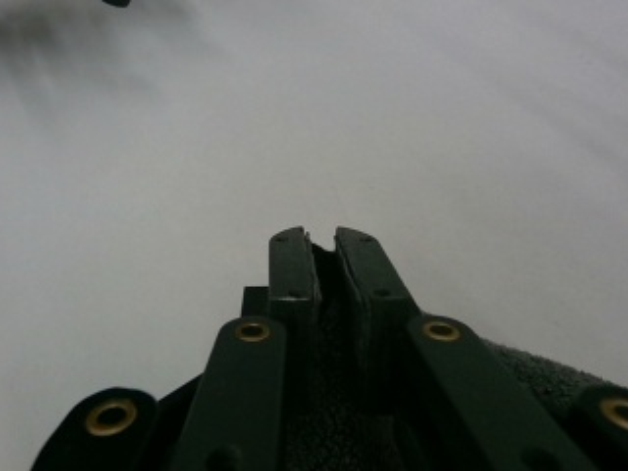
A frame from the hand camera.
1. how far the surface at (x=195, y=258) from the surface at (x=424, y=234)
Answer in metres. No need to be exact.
That's roughly 0.10 m.
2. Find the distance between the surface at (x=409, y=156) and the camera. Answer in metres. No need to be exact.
0.20 m.
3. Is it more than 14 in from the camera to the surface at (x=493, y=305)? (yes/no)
no
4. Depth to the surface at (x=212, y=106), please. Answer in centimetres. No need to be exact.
I'd estimate 23 cm.
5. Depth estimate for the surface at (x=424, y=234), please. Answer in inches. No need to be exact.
I'd say 7 in.
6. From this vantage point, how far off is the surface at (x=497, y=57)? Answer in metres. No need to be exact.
Around 0.24 m.
